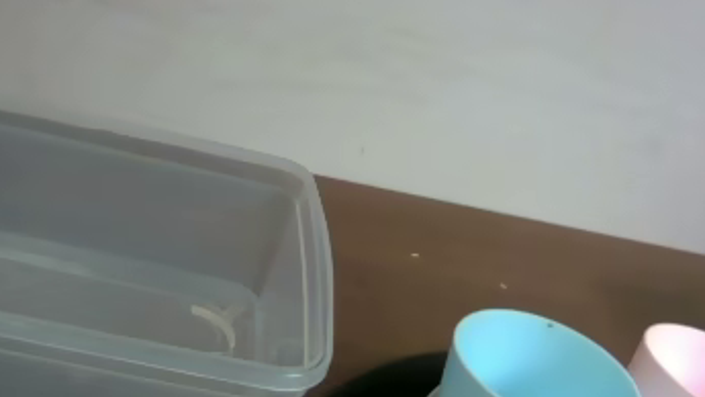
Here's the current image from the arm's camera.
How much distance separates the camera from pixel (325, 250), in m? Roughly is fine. 0.30 metres from the camera.
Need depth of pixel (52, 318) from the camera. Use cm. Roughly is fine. 34 centimetres.
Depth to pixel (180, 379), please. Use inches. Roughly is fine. Looks like 8 inches.
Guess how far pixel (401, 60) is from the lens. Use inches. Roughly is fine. 24 inches or so.
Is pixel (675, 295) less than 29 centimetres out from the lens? no
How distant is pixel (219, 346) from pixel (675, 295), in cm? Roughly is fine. Looks like 44 centimetres.
